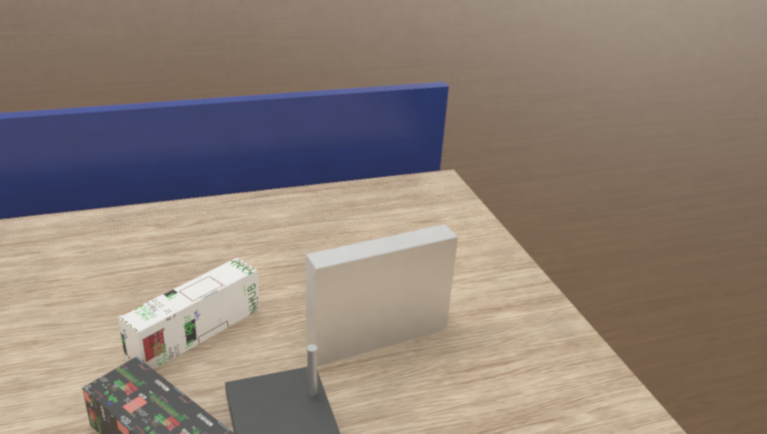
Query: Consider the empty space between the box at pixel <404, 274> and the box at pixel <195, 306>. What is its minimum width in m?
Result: 0.085 m.
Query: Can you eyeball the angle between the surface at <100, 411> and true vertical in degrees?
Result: 1°.
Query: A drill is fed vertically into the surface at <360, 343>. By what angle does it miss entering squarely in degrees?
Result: 90°.
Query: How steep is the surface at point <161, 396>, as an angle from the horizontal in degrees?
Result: 0°.
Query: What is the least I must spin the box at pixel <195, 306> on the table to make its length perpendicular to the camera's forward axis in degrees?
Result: 49°.
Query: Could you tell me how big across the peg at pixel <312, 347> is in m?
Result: 0.009 m.
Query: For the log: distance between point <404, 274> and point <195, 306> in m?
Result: 0.209 m.
